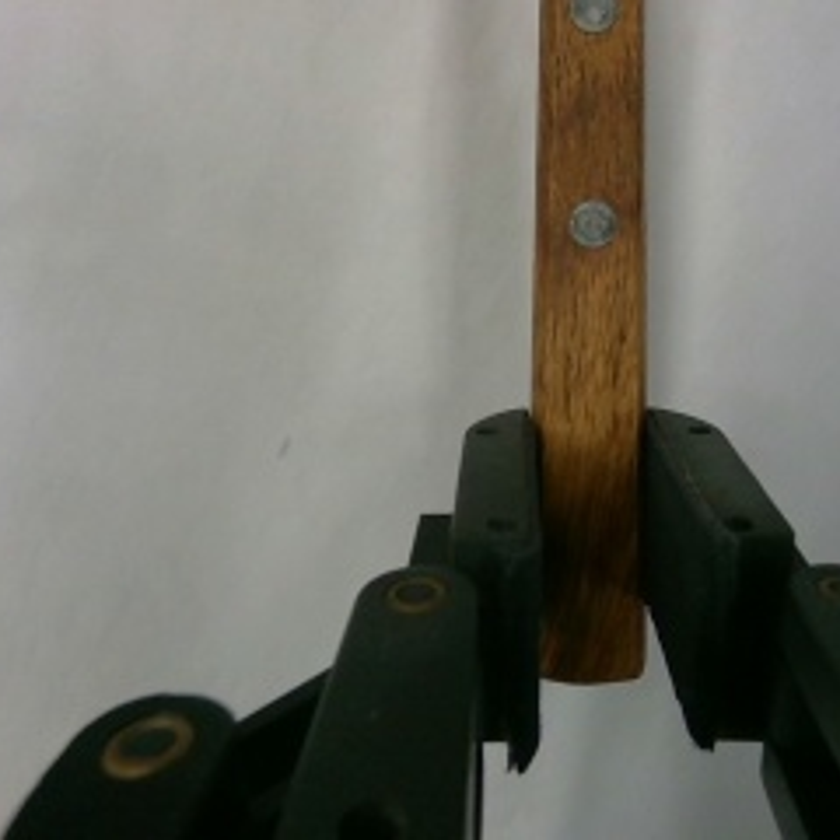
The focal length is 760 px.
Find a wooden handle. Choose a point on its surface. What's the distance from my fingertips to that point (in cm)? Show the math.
Where the fingertips would meet: pixel (589, 471), depth ≈ 11.4 cm
Wooden handle: pixel (589, 166), depth ≈ 8.5 cm
Ahead = object depth - fingertip depth = 8.5 - 11.4 = -2.9 cm
Right of the fingertips ≈ -0.2 cm
Down from the fingertips ≈ -3.6 cm
Total distance = sqrt(ahead^2 + right^2 + down^2) = sqrt((-2.9)^2 + (-0.2)^2 + (-3.6)^2) = 4.6 cm
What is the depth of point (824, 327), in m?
0.13
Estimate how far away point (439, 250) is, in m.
0.13
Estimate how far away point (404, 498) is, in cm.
13.1
